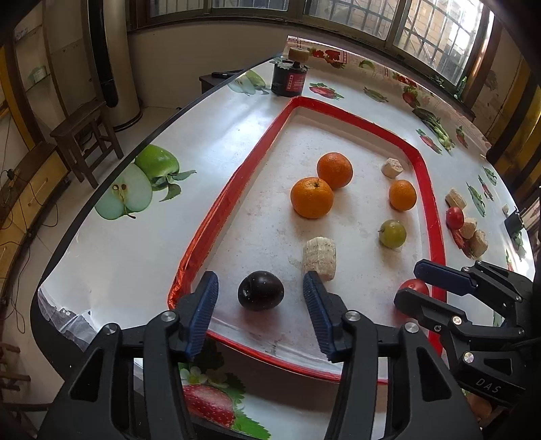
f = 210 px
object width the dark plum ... 2.8 cm
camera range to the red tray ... 13.6 cm
